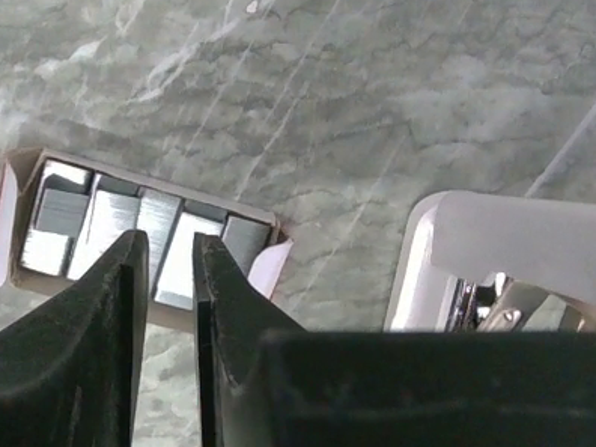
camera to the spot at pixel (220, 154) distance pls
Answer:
18.4 centimetres
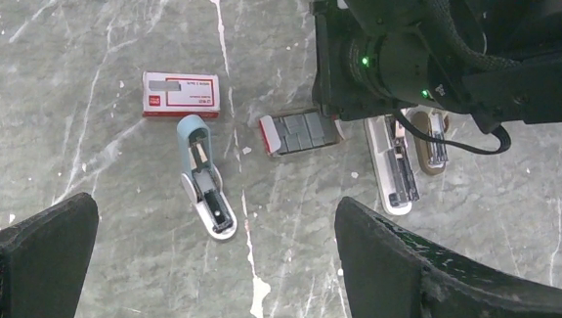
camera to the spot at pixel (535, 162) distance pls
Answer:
52.0 centimetres
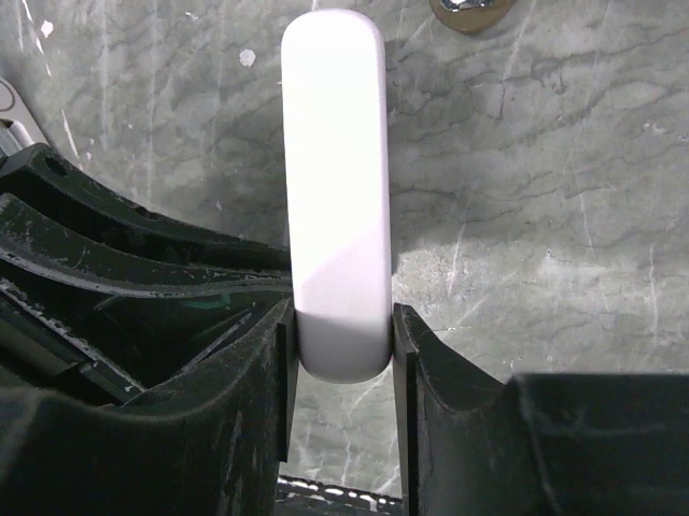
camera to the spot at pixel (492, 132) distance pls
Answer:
16.2 centimetres
